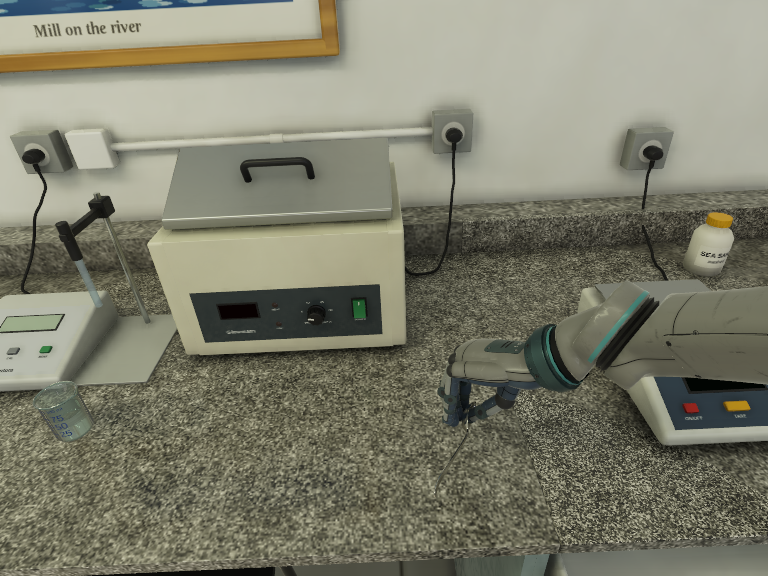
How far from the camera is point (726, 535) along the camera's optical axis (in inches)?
20.28

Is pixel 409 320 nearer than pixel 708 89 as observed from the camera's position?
Yes

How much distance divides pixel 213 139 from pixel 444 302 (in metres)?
0.62

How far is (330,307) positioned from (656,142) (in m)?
0.81

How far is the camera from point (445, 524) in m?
0.54

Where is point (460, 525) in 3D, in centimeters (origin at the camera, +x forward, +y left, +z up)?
(53.8, -8.9, -27.6)

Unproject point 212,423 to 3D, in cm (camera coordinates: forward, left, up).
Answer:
(68.3, 25.3, -20.0)

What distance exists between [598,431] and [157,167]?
1035 mm

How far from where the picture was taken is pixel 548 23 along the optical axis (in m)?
0.92

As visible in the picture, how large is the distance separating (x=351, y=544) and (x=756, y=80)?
120.4cm

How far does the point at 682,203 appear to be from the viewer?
1.07m

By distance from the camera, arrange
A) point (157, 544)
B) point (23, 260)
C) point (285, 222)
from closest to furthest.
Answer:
point (157, 544), point (285, 222), point (23, 260)

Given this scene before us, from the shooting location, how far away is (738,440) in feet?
1.95

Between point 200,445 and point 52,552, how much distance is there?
0.19m

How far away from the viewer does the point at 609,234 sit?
3.505 ft

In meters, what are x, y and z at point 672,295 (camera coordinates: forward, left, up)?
(0.340, -0.212, -0.006)

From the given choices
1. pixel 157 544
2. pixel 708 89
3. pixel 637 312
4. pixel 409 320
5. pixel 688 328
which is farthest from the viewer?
pixel 708 89

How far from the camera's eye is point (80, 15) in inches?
34.89

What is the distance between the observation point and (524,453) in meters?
0.62

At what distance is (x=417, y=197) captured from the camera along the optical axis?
1115mm

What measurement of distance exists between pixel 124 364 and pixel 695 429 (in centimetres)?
87.1

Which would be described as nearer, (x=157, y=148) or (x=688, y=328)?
(x=688, y=328)

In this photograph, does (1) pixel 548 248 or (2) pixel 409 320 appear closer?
(2) pixel 409 320
